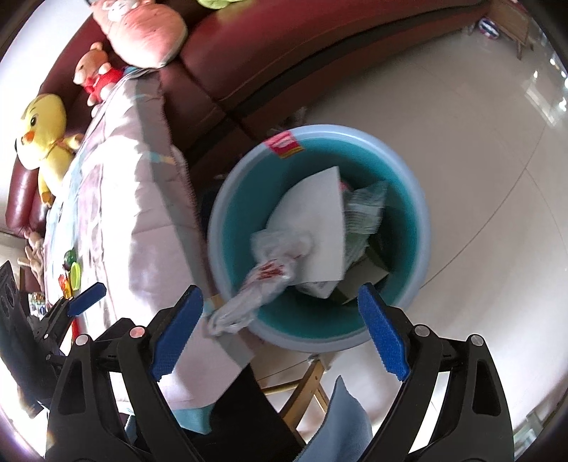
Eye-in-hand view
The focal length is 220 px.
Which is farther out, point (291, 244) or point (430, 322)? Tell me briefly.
It would be point (430, 322).

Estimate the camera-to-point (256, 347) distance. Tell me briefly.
It's about 0.213 meters away.

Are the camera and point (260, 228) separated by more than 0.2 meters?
yes

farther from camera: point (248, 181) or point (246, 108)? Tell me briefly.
The farther one is point (246, 108).

